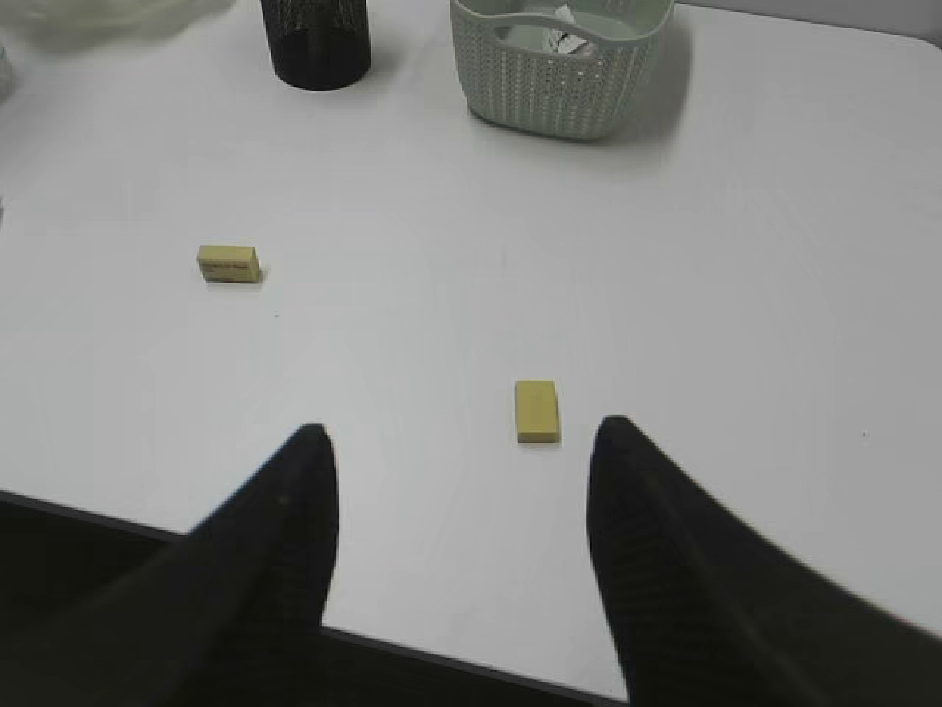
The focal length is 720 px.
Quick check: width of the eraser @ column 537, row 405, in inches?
0.8 inches.
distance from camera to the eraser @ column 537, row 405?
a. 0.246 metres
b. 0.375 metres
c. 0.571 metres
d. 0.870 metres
b. 0.375 metres
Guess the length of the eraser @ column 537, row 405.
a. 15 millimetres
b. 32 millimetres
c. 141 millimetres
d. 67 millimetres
b. 32 millimetres
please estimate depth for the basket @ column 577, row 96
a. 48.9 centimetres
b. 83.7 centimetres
a. 48.9 centimetres
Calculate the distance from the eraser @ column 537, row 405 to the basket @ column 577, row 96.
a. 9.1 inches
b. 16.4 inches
a. 9.1 inches
